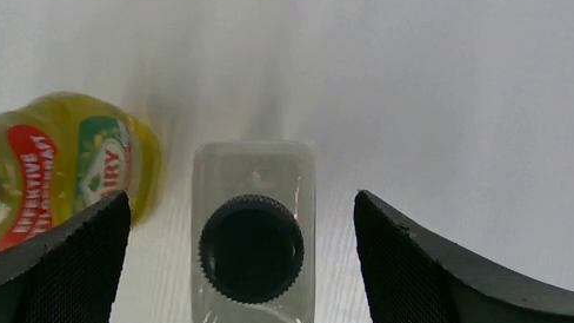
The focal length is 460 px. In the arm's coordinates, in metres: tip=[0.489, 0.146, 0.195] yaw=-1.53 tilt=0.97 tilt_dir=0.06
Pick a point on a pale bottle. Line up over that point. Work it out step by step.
Pale bottle: pixel (253, 257)
Where the gripper would land: (240, 199)
Offset right in the picture ≈ 0.004 m
Offset up in the picture ≈ -0.017 m
Picture right, in the arm's axes = (cos(yaw), sin(yaw)) = (cos(-1.53), sin(-1.53)) = (0.041, -0.999)
Picture up, in the arm's axes = (-sin(yaw), cos(yaw)) = (0.999, 0.041)
Move = offset right * picture right + offset up * picture up = 0.004 * (0.041, -0.999) + (-0.017) * (0.999, 0.041) = (-0.017, -0.005) m
Target = tip + move = (0.489, 0.146) + (-0.017, -0.005) = (0.472, 0.141) m
Length of the move = sqrt((-0.017)^2 + (-0.005)^2) = 0.018 m
Already lined up (within 0.02 m)? 0.018 < 0.02, so yes
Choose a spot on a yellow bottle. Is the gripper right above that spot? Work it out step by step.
Yellow bottle: pixel (52, 180)
Where the gripper would land: (240, 199)
Offset right in the picture ≈ -0.075 m
Offset up in the picture ≈ 0.006 m
Picture right, in the arm's axes = (cos(yaw), sin(yaw)) = (cos(-1.53), sin(-1.53)) = (0.041, -0.999)
Picture up, in the arm's axes = (-sin(yaw), cos(yaw)) = (0.999, 0.041)
Move = offset right * picture right + offset up * picture up = -0.075 * (0.041, -0.999) + 0.006 * (0.999, 0.041) = (0.003, 0.075) m
Target = tip + move = (0.489, 0.146) + (0.003, 0.075) = (0.492, 0.221) m
Length of the move = sqrt(0.003^2 + 0.075^2) = 0.075 m
Lined up (within 0.02 m)? 0.075 >= 0.02, so no
